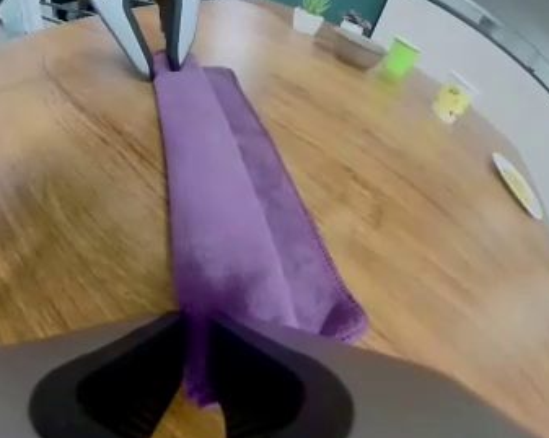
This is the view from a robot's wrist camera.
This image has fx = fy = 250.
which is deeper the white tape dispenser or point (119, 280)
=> no white tape dispenser in view
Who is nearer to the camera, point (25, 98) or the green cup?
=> point (25, 98)
